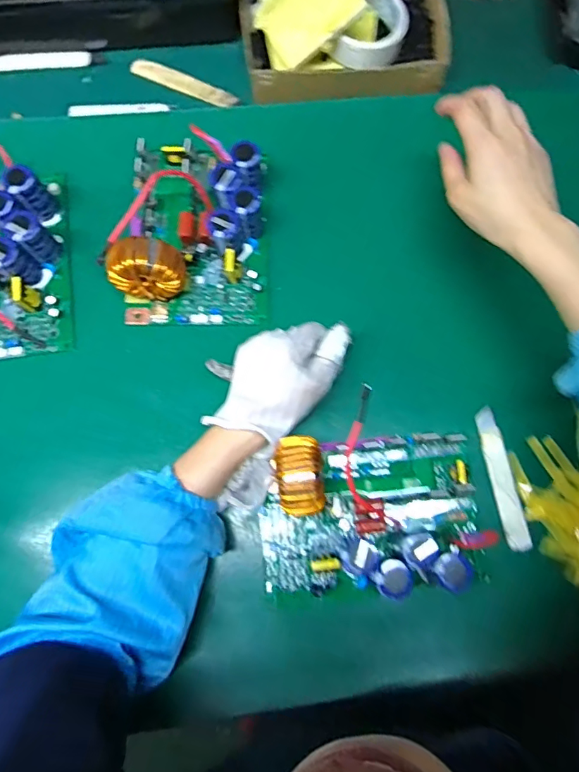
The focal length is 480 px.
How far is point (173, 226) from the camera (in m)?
0.427
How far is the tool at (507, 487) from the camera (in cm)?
44.4
